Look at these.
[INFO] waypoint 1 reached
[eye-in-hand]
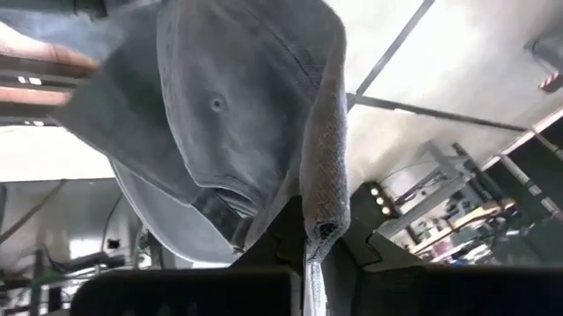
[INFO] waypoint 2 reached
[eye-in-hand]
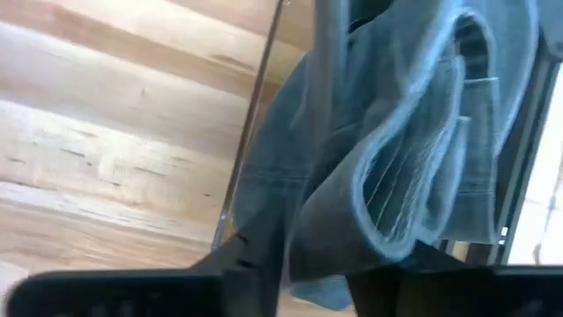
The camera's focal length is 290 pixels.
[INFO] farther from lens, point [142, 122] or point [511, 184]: Point [511, 184].
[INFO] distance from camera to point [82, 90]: 0.6 ft.
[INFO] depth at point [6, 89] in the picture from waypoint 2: 0.5 ft.
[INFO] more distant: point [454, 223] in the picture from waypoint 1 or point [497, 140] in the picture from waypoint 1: Point [497, 140] in the picture from waypoint 1.
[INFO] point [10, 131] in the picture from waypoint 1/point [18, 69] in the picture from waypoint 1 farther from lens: Point [10, 131] in the picture from waypoint 1.
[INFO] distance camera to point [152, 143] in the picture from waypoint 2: 0.6 ft.
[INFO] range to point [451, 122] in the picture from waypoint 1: 8.2 ft.
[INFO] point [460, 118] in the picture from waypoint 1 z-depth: 8.3 ft.
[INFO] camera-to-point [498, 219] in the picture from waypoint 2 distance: 0.7 ft.
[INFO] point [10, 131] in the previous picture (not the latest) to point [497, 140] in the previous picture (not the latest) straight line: 13.3 ft.
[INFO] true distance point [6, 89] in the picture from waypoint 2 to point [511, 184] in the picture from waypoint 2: 1.2 ft.
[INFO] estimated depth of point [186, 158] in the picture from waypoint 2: 0.6 ft.
